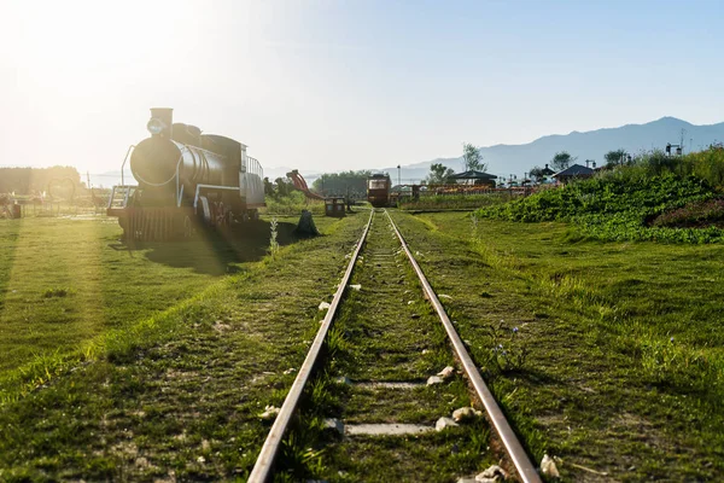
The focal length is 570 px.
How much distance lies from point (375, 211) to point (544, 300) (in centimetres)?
3314

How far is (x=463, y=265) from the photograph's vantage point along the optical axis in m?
12.4

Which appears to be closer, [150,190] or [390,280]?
[390,280]

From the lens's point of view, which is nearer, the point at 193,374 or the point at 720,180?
the point at 193,374

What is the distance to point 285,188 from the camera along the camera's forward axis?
212ft

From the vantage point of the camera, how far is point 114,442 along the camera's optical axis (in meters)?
3.72

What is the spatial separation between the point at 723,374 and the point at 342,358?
3433 mm

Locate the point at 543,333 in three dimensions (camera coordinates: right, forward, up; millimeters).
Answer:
(2091, 6582, -1063)

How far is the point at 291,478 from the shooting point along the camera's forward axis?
3.15 m

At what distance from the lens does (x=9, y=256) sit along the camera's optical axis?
14195 millimetres

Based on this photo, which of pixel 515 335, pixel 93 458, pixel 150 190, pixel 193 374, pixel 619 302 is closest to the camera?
pixel 93 458

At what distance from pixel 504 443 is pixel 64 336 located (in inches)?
220

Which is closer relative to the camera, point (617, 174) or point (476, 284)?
point (476, 284)

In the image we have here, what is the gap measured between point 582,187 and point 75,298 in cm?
2291

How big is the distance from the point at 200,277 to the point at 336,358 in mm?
6684

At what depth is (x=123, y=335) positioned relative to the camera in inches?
251

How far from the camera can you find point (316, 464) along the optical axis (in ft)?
10.9

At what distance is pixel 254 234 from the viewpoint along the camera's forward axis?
72.2 feet

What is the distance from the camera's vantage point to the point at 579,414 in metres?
4.19

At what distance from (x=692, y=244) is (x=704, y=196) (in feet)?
22.3

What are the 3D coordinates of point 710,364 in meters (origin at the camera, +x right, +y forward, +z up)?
(3.30, 5.41, -1.16)

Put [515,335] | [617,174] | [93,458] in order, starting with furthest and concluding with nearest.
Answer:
[617,174] → [515,335] → [93,458]

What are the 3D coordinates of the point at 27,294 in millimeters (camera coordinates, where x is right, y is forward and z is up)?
(-5509, 9406, -864)
